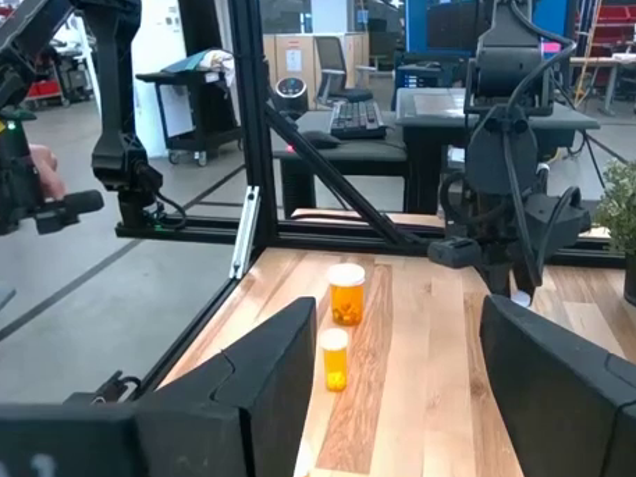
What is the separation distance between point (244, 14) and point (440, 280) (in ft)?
1.525

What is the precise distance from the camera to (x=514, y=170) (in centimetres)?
37.0

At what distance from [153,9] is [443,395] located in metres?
4.137

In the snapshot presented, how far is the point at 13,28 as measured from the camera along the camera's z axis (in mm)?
585

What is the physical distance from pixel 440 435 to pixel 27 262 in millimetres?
2830

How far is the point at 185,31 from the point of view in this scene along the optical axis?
12.781 feet

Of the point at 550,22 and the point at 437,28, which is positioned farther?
the point at 437,28

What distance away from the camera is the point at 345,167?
1.098 meters

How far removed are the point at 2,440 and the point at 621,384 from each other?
0.072 metres

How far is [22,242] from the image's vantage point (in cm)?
287.5

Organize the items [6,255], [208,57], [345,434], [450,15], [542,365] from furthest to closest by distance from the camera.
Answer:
1. [208,57]
2. [6,255]
3. [450,15]
4. [345,434]
5. [542,365]

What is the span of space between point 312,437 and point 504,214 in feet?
0.877

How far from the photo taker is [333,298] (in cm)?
55.8

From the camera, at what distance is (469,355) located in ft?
1.623

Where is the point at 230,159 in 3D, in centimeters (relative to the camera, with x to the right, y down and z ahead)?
(-77.3, -71.1, 412.4)

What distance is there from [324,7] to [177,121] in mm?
2019

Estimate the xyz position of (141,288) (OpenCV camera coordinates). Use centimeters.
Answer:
(-87.3, 25.0, 232.3)

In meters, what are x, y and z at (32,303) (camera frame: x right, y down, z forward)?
(-1.345, 0.310, 2.243)

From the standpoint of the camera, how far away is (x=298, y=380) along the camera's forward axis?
9.1 cm

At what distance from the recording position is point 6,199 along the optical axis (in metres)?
0.558

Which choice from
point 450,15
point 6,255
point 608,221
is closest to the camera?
point 608,221

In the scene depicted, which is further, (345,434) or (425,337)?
(425,337)

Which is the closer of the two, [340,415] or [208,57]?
[340,415]
